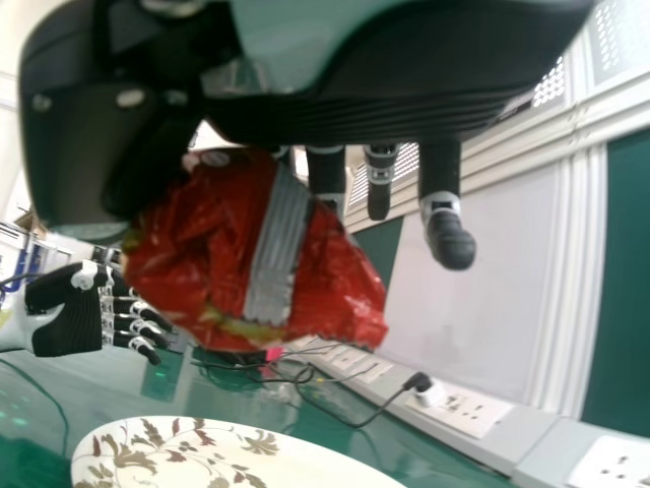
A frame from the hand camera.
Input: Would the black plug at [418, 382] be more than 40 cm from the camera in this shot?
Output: Yes.
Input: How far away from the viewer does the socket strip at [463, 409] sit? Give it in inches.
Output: Estimated at 20.6 in.
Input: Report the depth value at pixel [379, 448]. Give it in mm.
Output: I'd say 455 mm.
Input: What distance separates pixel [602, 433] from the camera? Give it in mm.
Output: The depth is 367 mm.
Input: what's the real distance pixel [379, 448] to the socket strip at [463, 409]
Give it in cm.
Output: Straight line: 14.8 cm.
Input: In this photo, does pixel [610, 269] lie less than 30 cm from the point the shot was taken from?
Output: No.
